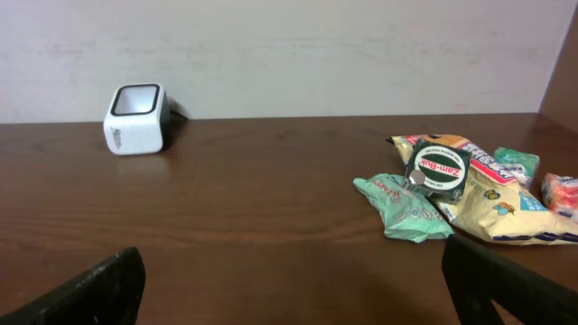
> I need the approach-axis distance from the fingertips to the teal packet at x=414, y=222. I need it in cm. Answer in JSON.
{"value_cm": 18.2}
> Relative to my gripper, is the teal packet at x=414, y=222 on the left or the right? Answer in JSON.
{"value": "right"}
